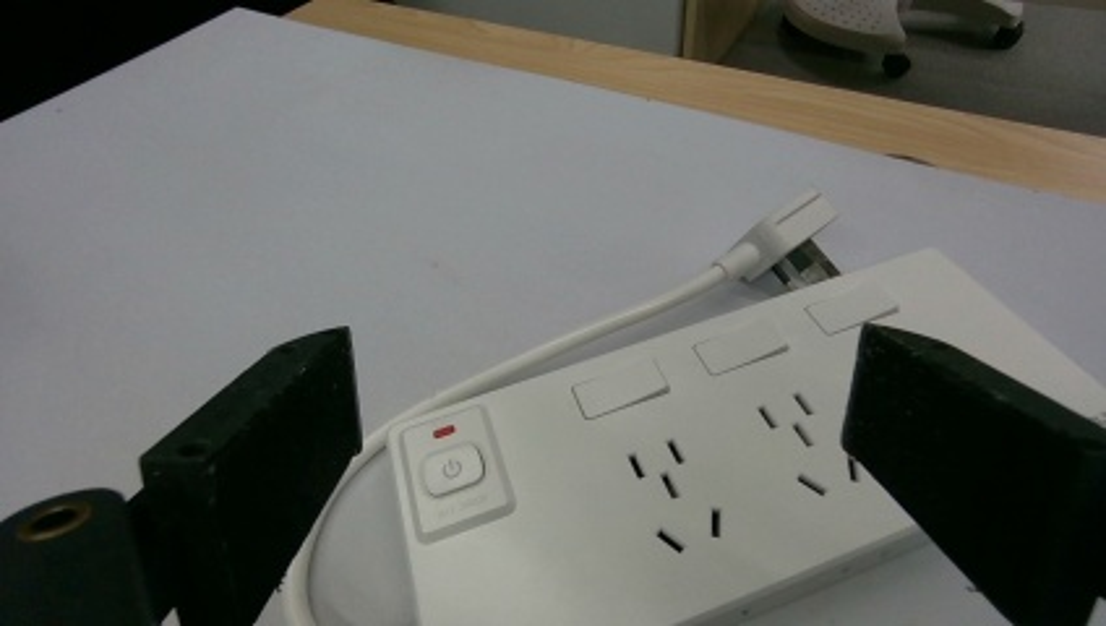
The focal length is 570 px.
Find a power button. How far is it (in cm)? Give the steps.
Location: (449, 465)
Opposite edges: (422, 480), (481, 458)
Size in the image = √((481 − 422)² + (480 − 458)²) = 63 px
True size ≈ 1.8 cm
Depth = focal length × true size / size in the image = 570 × 1.8 / 63 = 16.3 cm
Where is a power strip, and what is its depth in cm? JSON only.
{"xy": [640, 491], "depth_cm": 16.2}
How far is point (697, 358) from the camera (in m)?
0.190
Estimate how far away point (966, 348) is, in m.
0.184
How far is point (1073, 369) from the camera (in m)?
0.176
